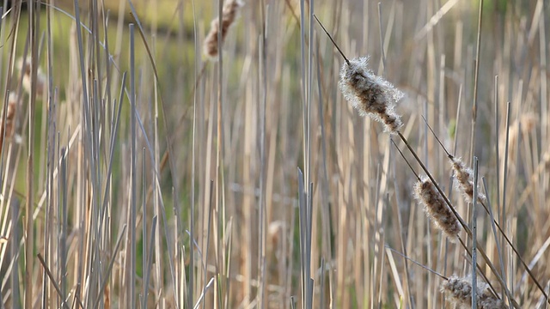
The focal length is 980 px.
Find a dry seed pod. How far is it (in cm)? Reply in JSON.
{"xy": [370, 93], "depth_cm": 162.2}
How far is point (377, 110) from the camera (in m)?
1.630
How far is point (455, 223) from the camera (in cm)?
171.9
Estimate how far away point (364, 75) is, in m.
1.628
